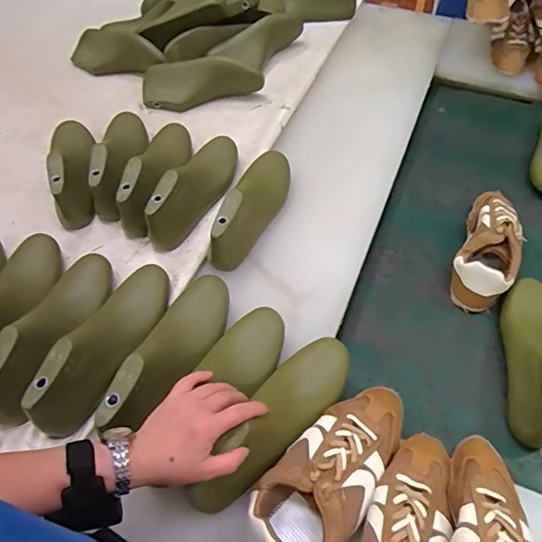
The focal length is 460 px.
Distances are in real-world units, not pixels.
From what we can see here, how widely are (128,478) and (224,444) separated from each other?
0.099m

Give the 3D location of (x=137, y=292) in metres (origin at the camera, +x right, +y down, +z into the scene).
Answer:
(-0.189, 0.030, 0.659)

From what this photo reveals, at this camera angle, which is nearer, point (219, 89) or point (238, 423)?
point (238, 423)

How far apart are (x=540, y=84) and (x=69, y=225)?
1.008 meters

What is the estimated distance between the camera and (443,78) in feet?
3.464

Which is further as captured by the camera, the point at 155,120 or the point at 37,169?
the point at 155,120

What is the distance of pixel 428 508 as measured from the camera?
48.4cm

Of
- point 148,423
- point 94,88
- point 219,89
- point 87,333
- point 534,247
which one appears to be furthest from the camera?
point 94,88

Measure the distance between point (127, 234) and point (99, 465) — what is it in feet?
1.371

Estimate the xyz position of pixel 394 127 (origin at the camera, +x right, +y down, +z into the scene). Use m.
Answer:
(0.261, -0.303, 0.962)

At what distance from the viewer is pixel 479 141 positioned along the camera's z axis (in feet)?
3.161

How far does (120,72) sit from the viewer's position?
3.326 feet

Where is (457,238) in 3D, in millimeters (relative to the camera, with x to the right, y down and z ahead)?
(335, -58, 816)

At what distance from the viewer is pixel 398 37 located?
1109 millimetres

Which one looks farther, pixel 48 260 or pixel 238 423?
pixel 48 260

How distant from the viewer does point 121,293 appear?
2.162 ft

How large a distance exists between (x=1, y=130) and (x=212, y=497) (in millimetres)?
802

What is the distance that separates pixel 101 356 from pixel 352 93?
2.488ft

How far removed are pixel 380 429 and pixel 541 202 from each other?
1.929 feet

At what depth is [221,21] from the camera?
3.225 feet

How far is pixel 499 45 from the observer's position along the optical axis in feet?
3.382

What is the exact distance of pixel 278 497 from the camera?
0.522 meters

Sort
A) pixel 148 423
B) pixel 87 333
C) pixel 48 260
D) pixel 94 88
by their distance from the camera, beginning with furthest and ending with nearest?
pixel 94 88 > pixel 48 260 > pixel 87 333 > pixel 148 423
